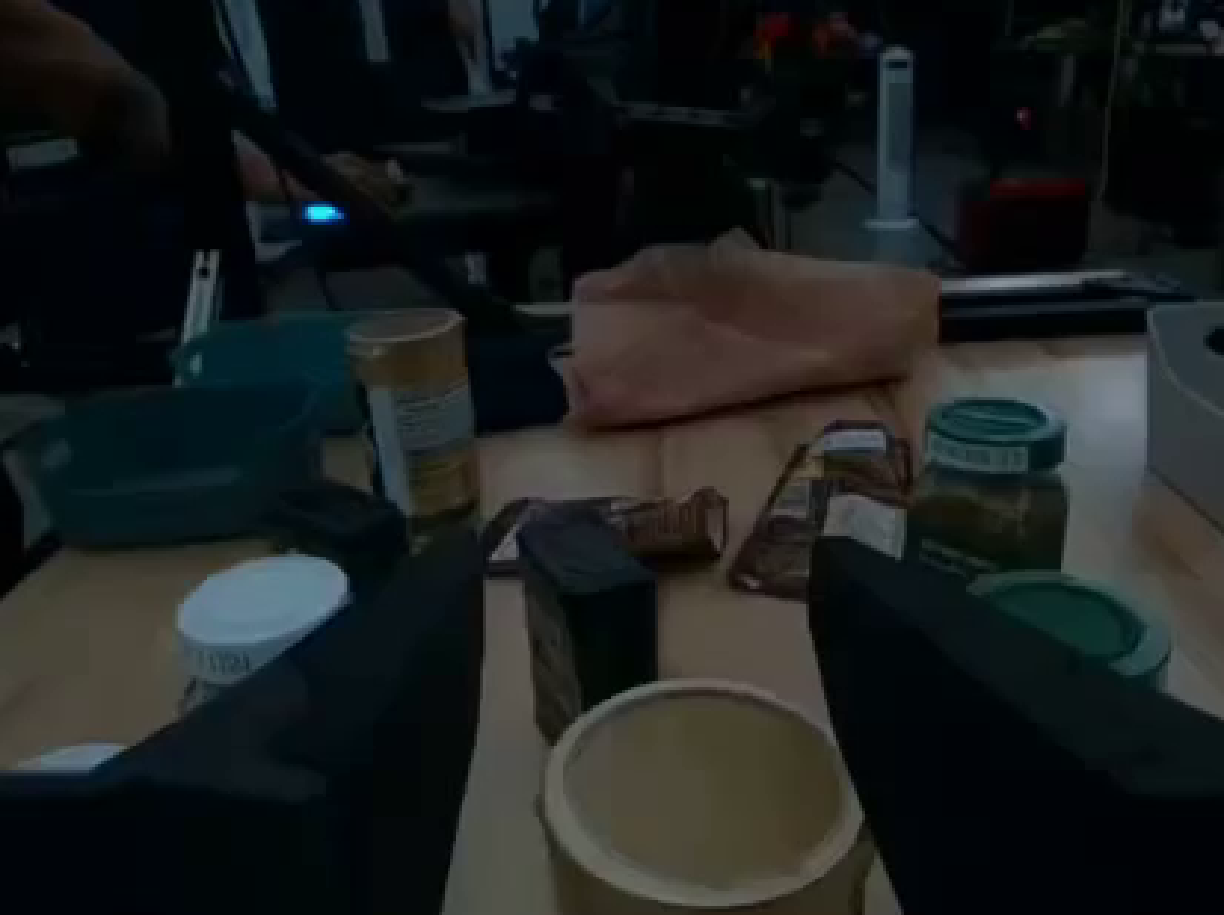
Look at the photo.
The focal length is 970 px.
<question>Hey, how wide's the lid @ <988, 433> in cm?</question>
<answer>4.2</answer>
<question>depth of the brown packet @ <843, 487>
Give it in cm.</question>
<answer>48.3</answer>
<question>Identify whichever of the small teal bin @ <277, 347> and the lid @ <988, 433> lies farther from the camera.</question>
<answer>small teal bin</answer>
